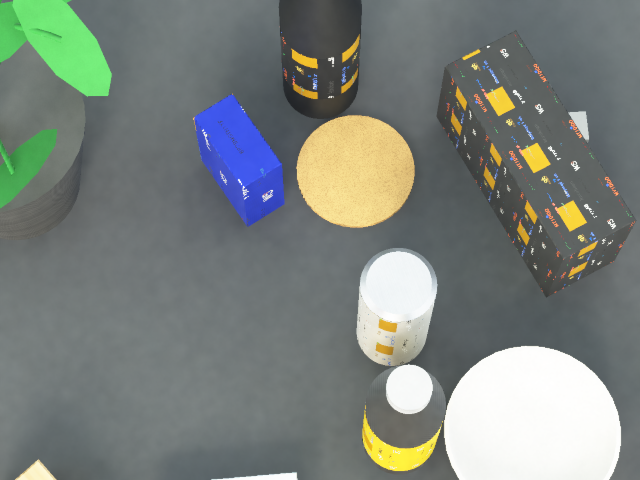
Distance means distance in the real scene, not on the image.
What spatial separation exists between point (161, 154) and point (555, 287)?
324 mm

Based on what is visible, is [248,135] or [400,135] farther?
[400,135]

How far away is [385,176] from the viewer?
1320 mm

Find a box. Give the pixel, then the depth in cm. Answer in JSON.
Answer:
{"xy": [240, 160], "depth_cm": 123.2}

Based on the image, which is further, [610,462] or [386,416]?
[610,462]

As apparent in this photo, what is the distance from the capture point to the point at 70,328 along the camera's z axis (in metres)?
1.286

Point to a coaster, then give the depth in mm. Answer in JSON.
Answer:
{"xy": [355, 171], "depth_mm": 1321}

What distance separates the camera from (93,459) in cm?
125.5

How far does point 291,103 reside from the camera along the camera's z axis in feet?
4.387

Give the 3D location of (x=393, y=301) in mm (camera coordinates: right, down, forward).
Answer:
(50, 42, 1153)

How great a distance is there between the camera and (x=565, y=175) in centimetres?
121.8

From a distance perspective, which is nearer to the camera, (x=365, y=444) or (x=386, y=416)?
(x=386, y=416)

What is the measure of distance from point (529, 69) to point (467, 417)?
0.855 ft

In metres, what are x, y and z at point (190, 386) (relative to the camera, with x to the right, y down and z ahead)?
(-0.097, 0.110, 1.272)

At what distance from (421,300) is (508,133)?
156 mm

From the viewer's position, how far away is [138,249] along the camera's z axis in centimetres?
130.6

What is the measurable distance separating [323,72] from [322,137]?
89 mm

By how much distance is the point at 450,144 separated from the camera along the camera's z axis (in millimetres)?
1332

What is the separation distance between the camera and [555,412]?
49.66 inches
